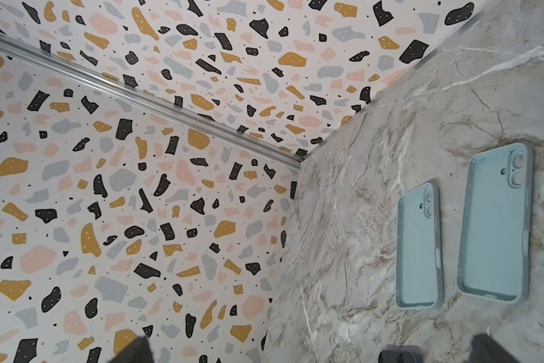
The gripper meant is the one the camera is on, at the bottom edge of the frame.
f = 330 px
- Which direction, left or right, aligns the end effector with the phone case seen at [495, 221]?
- Right
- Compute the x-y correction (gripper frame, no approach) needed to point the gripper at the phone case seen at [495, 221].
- 0.191 m right, then 0.115 m down
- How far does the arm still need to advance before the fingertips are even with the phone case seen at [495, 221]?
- 0.222 m
